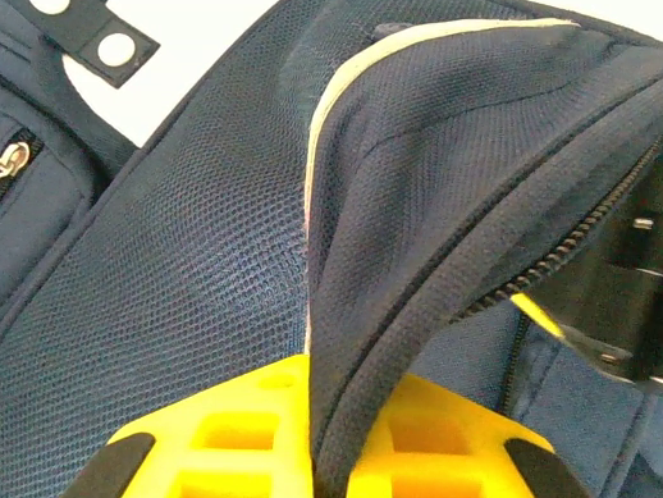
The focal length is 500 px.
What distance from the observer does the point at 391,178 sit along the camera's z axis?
0.076 metres

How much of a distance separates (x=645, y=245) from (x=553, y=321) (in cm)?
2.8

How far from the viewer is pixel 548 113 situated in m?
0.074

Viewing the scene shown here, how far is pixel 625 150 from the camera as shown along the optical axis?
71mm

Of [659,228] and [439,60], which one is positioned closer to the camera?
[439,60]

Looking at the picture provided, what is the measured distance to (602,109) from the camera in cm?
7.0

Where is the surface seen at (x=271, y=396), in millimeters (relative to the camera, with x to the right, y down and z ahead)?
(-9, 22, 75)

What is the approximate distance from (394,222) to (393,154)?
0.012 metres

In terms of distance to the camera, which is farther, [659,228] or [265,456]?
[659,228]

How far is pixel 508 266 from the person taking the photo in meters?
0.070

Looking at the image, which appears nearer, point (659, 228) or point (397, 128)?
point (397, 128)

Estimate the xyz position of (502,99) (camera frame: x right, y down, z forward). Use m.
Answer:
(0.028, -0.024, 0.081)

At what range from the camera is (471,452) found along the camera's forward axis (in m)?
0.062

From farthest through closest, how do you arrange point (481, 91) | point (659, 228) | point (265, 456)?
1. point (659, 228)
2. point (481, 91)
3. point (265, 456)

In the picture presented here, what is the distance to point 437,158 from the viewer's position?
7.6 centimetres

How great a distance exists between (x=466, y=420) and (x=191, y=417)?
0.037 meters

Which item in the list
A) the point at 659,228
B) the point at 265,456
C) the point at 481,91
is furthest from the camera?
the point at 659,228

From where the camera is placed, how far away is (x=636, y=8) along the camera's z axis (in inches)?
15.65

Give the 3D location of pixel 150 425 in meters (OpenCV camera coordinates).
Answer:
(-0.024, 0.023, 0.067)

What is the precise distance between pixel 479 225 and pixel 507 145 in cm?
1.6

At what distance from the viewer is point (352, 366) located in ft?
0.203

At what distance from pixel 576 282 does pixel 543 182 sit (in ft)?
0.223
